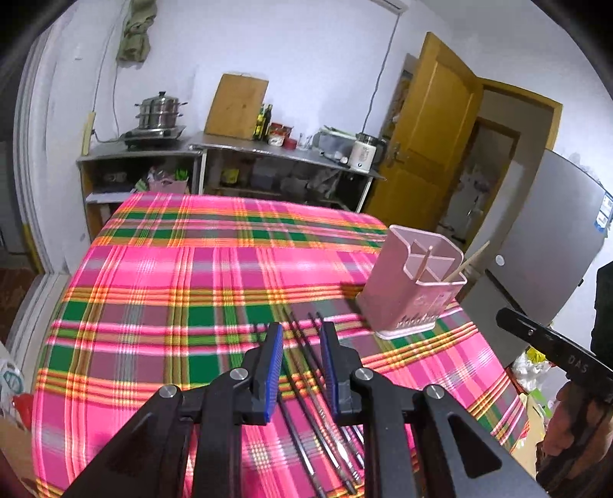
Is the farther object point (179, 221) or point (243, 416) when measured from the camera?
point (179, 221)

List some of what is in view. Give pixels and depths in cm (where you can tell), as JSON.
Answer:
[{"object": "pink plaid tablecloth", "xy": [172, 287], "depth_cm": 29.8}, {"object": "pink divided utensil holder", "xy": [406, 303], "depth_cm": 29.8}, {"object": "grey fridge", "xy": [556, 238]}]

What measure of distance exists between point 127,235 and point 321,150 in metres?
1.448

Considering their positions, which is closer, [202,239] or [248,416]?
[248,416]

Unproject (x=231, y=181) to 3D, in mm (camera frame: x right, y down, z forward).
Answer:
(-485, -577, 1444)

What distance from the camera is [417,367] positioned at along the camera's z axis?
0.302 meters

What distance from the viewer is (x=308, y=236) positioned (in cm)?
51.8

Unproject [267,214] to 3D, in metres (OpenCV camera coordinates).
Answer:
(-0.088, -0.130, 0.560)

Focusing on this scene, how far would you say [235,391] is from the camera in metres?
0.070

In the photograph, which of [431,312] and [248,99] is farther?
[248,99]

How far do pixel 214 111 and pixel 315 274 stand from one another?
1424mm

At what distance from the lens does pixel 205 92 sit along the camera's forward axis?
3.666ft

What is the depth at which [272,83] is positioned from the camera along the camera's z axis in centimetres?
121.1

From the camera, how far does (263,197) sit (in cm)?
158.2

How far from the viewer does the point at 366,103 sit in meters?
1.457

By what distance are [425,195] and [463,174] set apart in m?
1.996

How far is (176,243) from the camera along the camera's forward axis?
1.240ft

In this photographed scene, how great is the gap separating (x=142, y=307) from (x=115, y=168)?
1277mm
